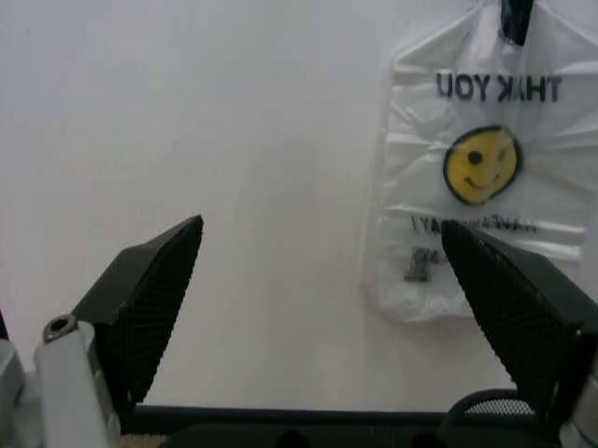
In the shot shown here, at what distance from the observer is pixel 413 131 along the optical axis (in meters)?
0.462

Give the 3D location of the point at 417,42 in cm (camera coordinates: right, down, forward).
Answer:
(17.7, -20.3, 44.0)

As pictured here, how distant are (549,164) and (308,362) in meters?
0.483

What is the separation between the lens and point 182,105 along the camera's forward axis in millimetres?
484

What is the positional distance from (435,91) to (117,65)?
49.1cm

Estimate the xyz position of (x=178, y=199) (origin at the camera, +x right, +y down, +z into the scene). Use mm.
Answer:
(-203, -36, 523)

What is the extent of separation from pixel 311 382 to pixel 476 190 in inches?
16.03

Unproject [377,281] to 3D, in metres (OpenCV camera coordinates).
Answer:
(0.140, 0.071, 0.526)

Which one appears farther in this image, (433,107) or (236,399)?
(236,399)

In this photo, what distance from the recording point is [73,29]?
460 millimetres

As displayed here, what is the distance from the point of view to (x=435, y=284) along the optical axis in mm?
523

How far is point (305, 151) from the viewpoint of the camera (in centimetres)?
49.7

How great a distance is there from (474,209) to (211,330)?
496 millimetres

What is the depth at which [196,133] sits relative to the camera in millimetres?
494

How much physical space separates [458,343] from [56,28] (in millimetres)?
801

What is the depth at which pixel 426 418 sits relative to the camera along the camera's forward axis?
2.124ft

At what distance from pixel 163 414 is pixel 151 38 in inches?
22.23

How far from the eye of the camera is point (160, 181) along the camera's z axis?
51.6 centimetres

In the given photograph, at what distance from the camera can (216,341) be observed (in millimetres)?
599
